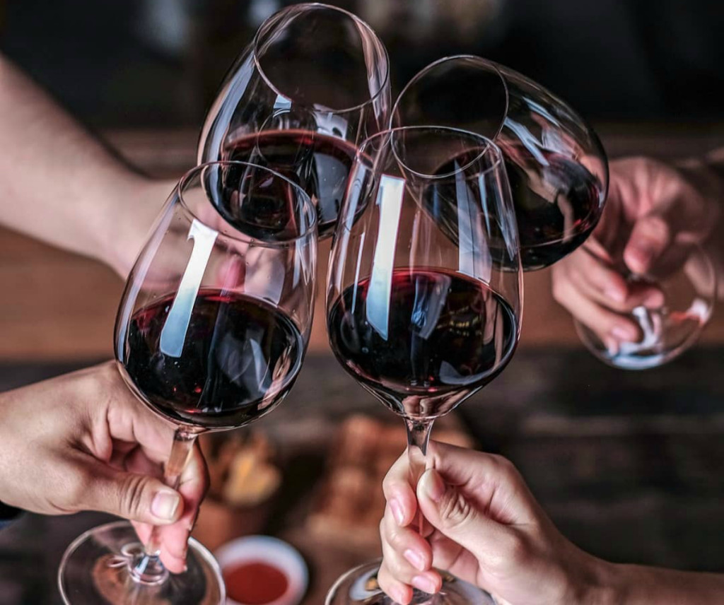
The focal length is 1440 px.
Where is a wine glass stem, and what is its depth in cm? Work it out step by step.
Location: (172, 479)
Endpoints: (144, 582), (186, 428)
Size in the image = √((186 - 144)² + (582 - 428)²) = 160 px
Physical size ≈ 7.9 cm
Distance from the camera = focal length · physical size / size in the image = 1440 · 7.9 / 160 = 71.1 cm
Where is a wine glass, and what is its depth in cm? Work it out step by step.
Location: (524, 143)
Endpoints: (438, 61), (594, 225)
Size in the image = √((594 - 438)² + (225 - 61)²) = 226 px
Physical size ≈ 11.0 cm
Distance from the camera = focal length · physical size / size in the image = 1440 · 11.0 / 226 = 70.1 cm
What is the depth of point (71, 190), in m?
0.882
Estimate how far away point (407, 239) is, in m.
0.580
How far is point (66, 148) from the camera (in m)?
0.888
